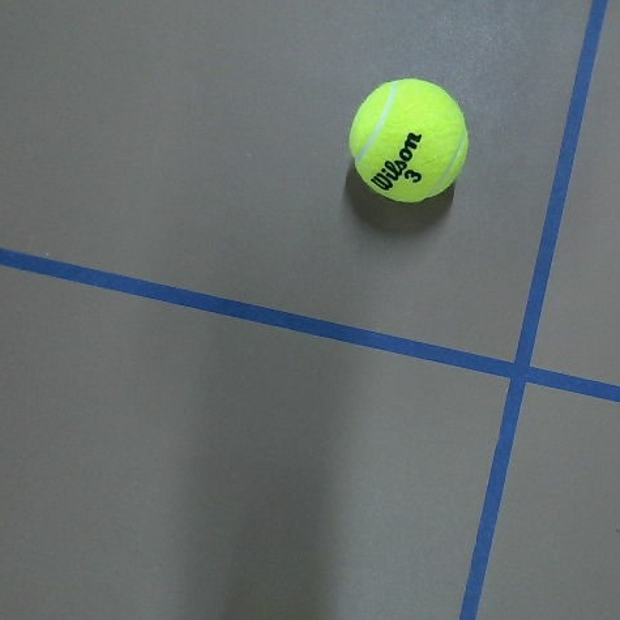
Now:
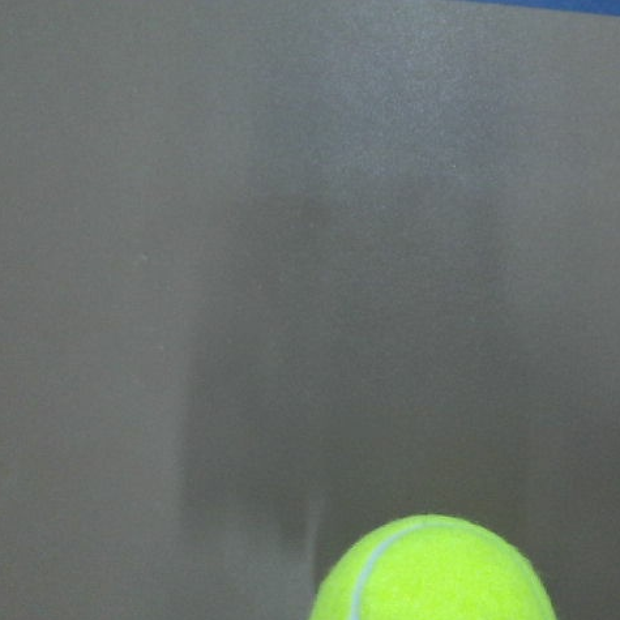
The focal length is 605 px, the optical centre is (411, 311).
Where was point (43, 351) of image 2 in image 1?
[71, 531]
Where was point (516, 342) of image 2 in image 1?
[339, 561]
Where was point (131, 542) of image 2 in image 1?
out of view
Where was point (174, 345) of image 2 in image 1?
[144, 537]
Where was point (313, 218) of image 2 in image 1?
[233, 472]
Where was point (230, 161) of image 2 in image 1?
[189, 431]
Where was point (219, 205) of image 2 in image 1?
[179, 458]
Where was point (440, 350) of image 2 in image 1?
[295, 560]
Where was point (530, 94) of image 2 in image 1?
[374, 409]
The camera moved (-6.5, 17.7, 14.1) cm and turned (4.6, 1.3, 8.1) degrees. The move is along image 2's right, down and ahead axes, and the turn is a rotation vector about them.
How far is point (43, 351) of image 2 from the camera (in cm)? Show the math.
Match in image 1: (71, 531)
Lens distortion: small
With the camera's turn undone = (71, 531) rotated by (-4.6, -1.3, -8.1) degrees = (80, 641)
Shift in y = 641 - 351 = 290 px
Pixels from centre = 641 - 311 = 330 px
Depth = (focal length · move down - pixels from centre · move ahead) / shift = (605 · 17.7 - 330 · 14.1) / 290 = (10708.5 - 4653) / 290 = 6055.5 / 290 = 20.9 cm
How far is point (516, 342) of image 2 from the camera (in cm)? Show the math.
Match in image 1: (339, 561)
Lens distortion: small
With the camera's turn undone = (339, 561) rotated by (-4.6, -1.3, -8.1) degrees = (363, 630)
Shift in y = 630 - 342 = 288 px
Pixels from centre = 630 - 311 = 319 px
Depth = (focal length · move down - pixels from centre · move ahead) / shift = (605 · 17.7 - 319 · 14.1) / 288 = (10708.5 - 4497.9) / 288 = 6210.6 / 288 = 21.6 cm
